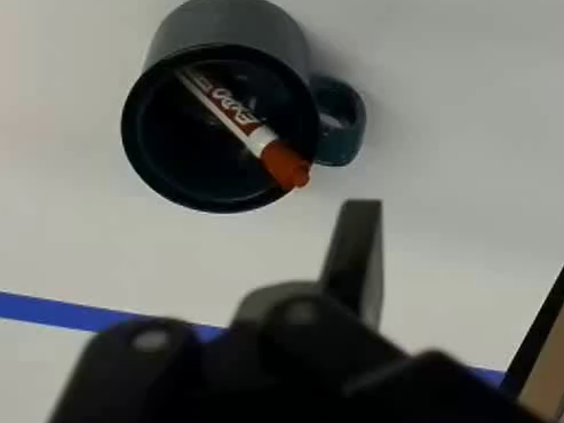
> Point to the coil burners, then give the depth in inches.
The camera can't see the coil burners from here.
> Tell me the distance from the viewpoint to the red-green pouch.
This photo doesn't show any red-green pouch.
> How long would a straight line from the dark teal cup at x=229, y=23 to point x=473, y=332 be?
13.4in
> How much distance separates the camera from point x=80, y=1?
20.0in
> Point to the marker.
x=239, y=118
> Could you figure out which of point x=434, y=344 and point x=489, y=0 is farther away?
Point x=434, y=344
